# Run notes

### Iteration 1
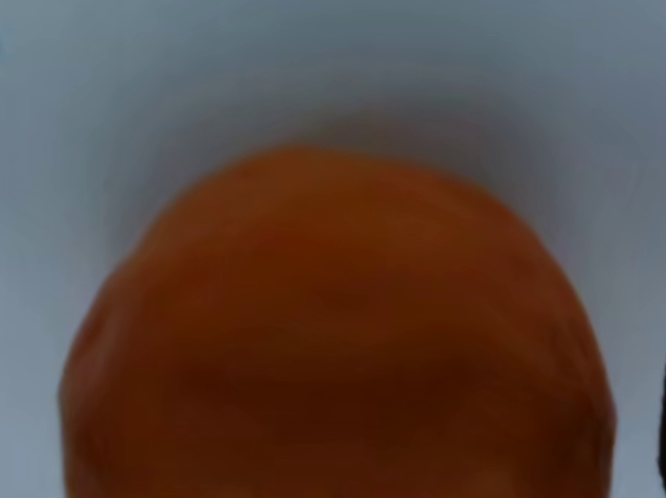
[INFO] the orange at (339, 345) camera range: 11.1 centimetres

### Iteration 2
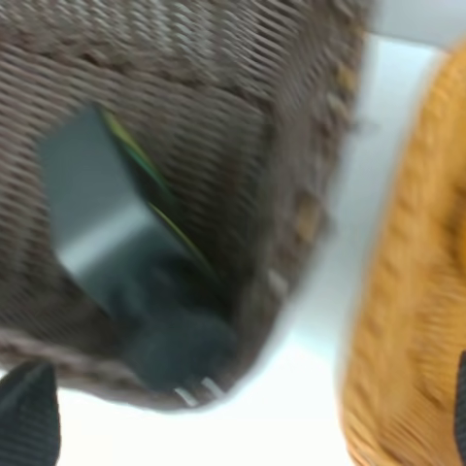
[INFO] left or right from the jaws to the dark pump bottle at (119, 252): left
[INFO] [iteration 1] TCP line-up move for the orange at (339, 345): right 0.3 centimetres and up 1.0 centimetres
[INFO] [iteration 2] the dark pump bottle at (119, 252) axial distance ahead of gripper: 9.7 centimetres
